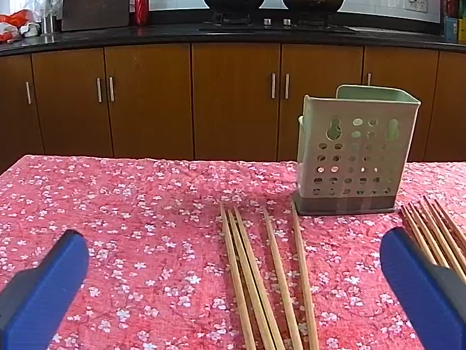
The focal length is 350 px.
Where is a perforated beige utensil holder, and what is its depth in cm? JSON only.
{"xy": [356, 135], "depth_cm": 36.8}
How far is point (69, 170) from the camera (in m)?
0.497
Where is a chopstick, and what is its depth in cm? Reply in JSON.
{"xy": [225, 226], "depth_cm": 37.5}
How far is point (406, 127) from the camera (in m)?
0.363
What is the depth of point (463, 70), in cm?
150.1
